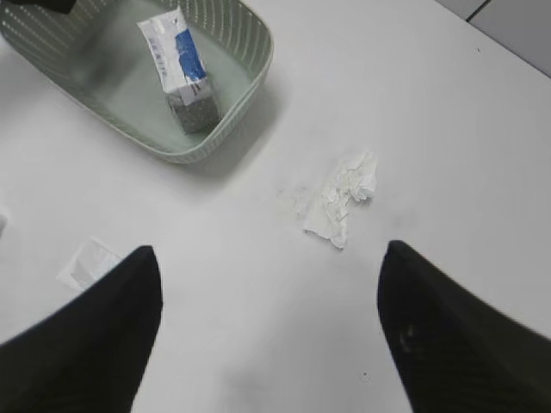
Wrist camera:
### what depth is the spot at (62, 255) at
16.2in

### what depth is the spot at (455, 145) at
17.8in

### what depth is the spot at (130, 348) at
3.9in

